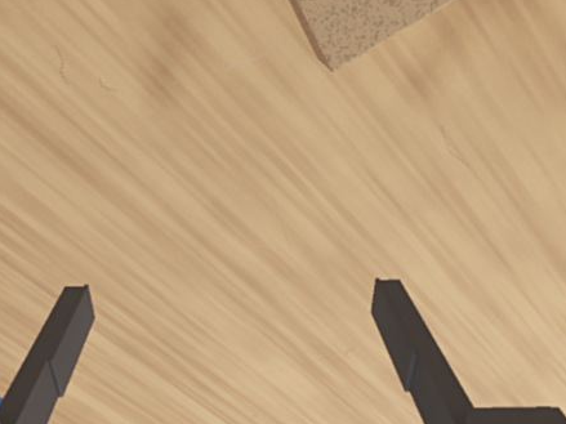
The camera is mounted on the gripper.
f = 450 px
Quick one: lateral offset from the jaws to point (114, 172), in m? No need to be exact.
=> Roughly 0.05 m left for point (114, 172).
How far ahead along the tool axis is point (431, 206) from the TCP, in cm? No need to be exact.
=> 6 cm forward.
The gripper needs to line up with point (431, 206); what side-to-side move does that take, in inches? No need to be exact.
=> About 3 in right, I think.
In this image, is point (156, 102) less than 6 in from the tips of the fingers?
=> Yes
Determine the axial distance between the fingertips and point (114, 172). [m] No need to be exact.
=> Something like 0.06 m.
